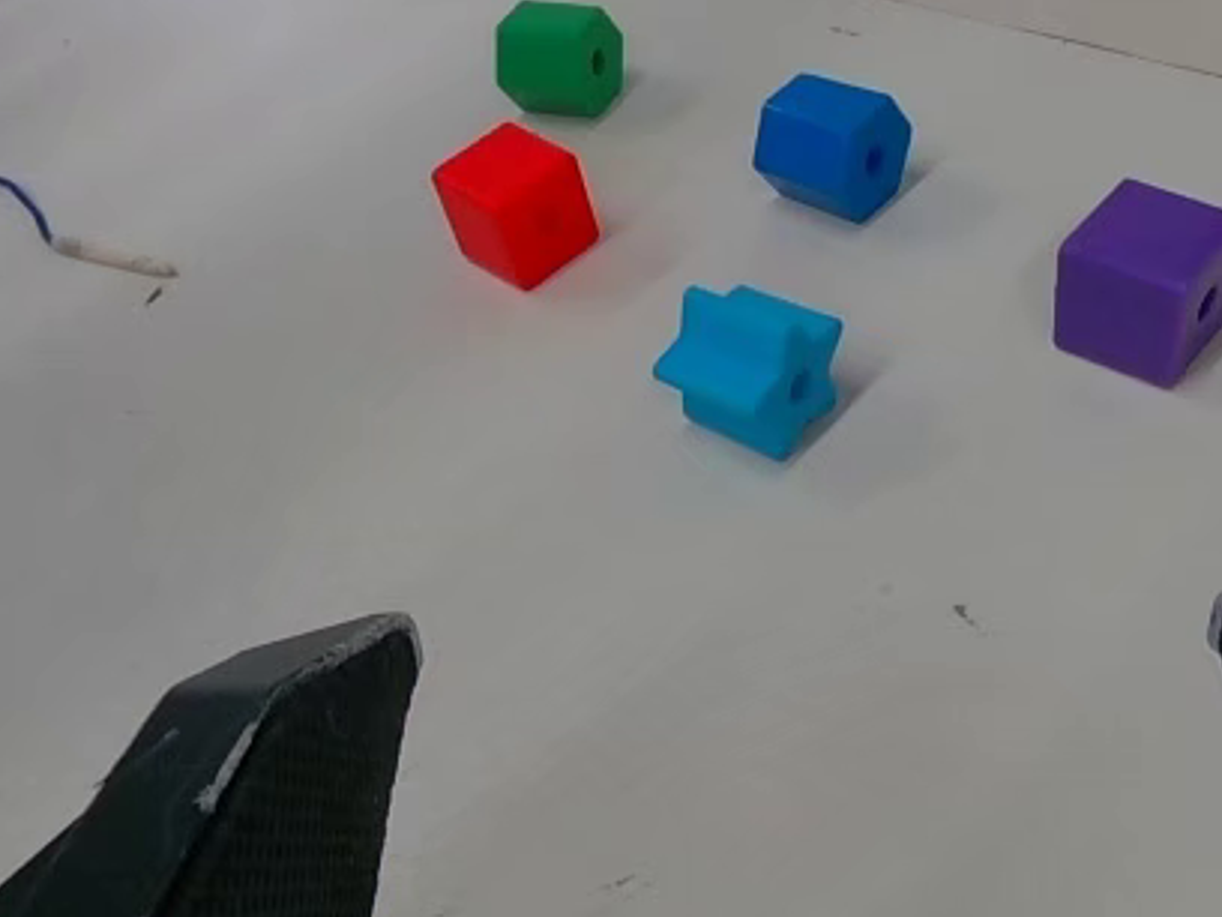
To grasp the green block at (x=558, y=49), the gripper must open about 38mm.
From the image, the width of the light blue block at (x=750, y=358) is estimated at 36mm.
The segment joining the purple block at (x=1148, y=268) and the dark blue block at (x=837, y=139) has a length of 88mm.
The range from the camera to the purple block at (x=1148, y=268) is 233mm.
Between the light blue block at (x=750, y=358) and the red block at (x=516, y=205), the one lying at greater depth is the red block.
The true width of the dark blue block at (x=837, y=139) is 38mm.
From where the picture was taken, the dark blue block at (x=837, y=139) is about 284mm away.
